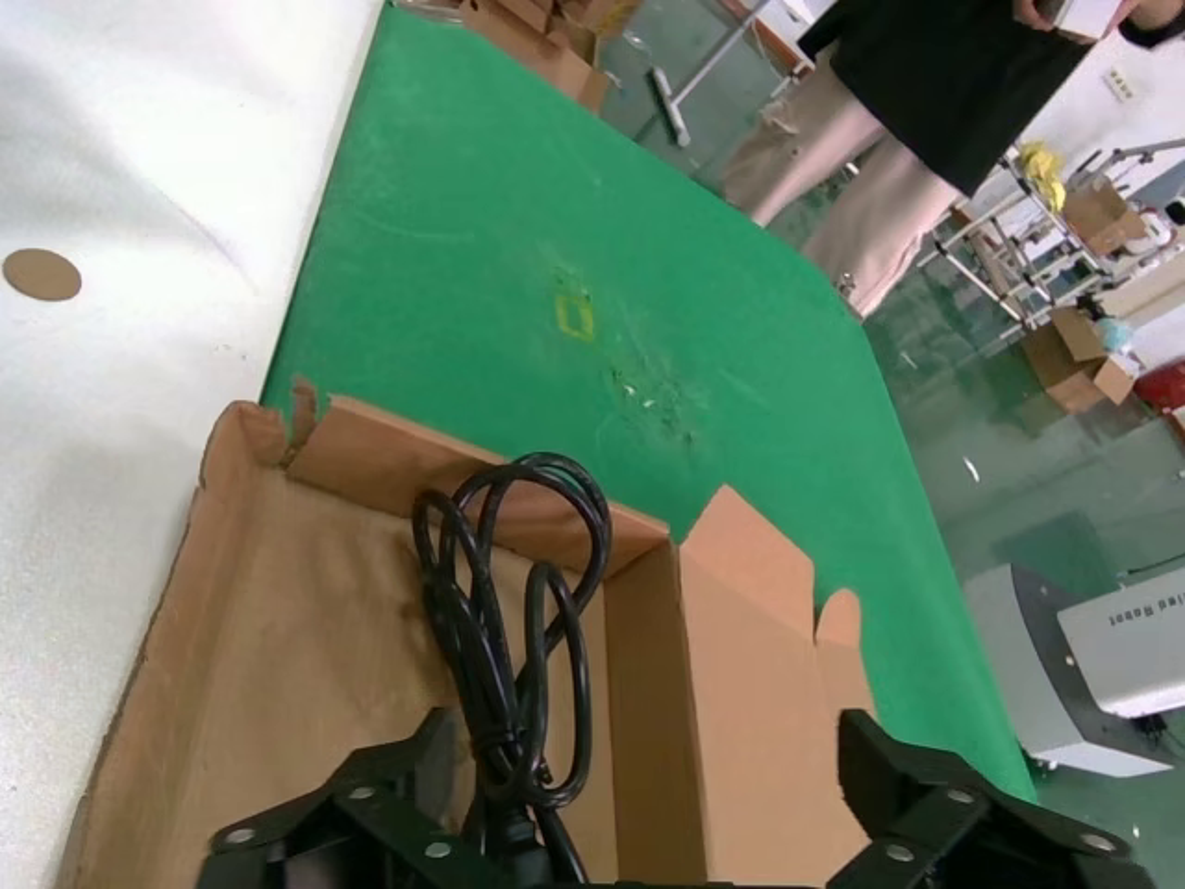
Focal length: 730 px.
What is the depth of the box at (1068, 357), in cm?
452.6
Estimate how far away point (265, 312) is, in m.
0.349
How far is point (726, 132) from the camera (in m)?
3.388
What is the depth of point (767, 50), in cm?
441.5
